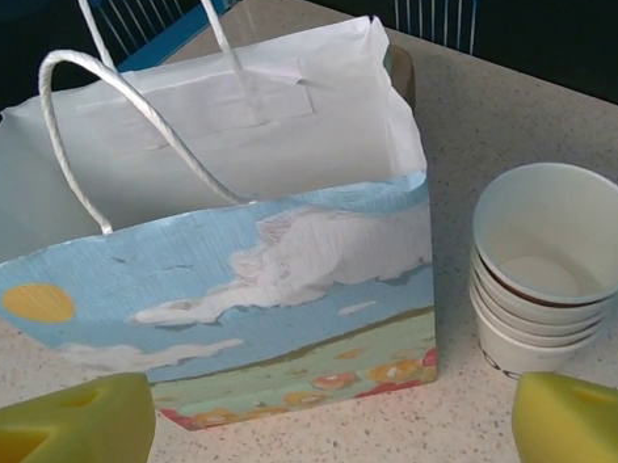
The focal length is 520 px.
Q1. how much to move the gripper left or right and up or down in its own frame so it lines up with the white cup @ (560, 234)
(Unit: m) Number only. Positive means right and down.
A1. (0.150, 0.089)

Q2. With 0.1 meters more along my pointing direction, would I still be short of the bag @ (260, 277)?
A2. yes

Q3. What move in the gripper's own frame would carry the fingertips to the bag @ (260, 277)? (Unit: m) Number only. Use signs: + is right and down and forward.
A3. (-0.032, 0.062, 0.131)

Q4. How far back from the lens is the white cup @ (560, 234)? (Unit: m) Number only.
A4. 0.329

